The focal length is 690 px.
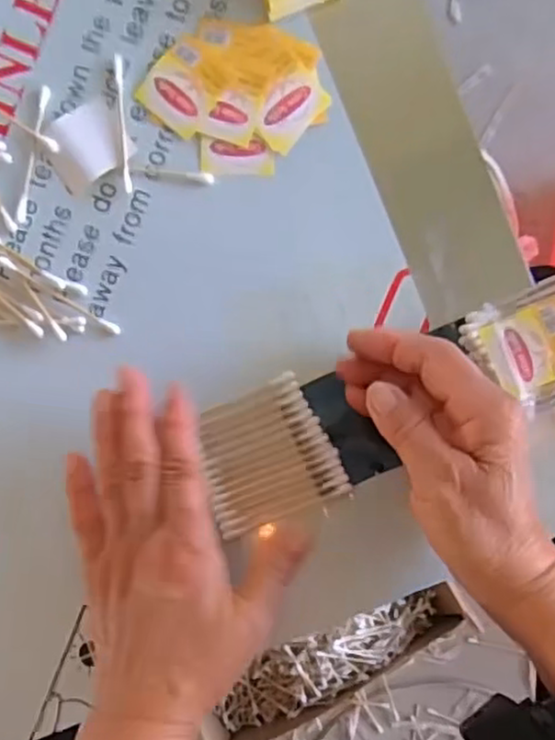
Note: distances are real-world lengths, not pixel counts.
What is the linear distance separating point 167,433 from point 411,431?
0.381ft

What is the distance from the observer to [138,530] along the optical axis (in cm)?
32.5

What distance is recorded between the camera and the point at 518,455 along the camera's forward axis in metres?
0.290

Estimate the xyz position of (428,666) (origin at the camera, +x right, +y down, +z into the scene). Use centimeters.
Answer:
(17.8, 34.6, 75.7)

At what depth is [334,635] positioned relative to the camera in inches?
27.70

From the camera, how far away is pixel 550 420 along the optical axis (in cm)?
36.1

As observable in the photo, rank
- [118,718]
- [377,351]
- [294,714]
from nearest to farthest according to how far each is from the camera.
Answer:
[118,718], [377,351], [294,714]

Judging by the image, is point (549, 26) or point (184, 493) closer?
point (184, 493)

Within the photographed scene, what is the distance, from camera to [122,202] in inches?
15.66

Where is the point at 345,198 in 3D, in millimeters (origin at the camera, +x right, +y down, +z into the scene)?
(37, -87, 387)

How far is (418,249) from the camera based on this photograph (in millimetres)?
380

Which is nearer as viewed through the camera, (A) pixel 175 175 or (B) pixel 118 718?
(B) pixel 118 718

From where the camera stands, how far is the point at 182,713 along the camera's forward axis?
0.288 meters

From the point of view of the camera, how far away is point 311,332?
14.73 inches

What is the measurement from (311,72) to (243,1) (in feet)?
0.173

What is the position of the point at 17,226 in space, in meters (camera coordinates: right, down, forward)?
(-0.140, -0.074, 0.398)

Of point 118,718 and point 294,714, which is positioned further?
point 294,714

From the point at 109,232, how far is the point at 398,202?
0.509 ft

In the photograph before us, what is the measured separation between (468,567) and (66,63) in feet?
1.106

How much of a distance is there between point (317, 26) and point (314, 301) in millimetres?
143

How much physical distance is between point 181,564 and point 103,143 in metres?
0.231

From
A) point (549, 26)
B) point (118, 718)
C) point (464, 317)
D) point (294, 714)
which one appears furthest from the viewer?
point (549, 26)

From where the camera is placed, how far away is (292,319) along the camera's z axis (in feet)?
1.237
